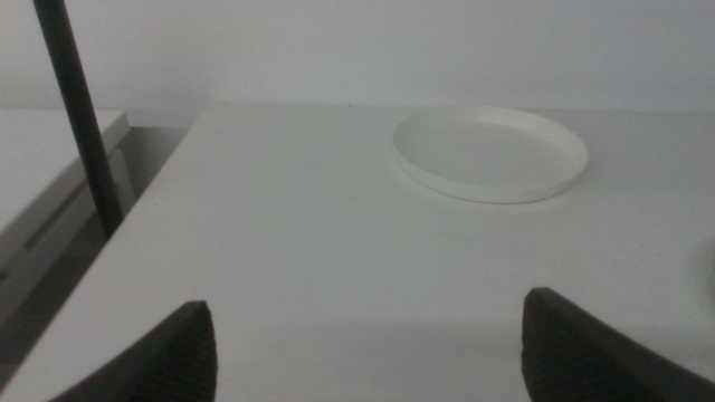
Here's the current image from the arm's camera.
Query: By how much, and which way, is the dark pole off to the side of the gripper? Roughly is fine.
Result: Left 22 cm.
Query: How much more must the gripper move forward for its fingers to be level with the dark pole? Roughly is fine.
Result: Approx. 31 cm.
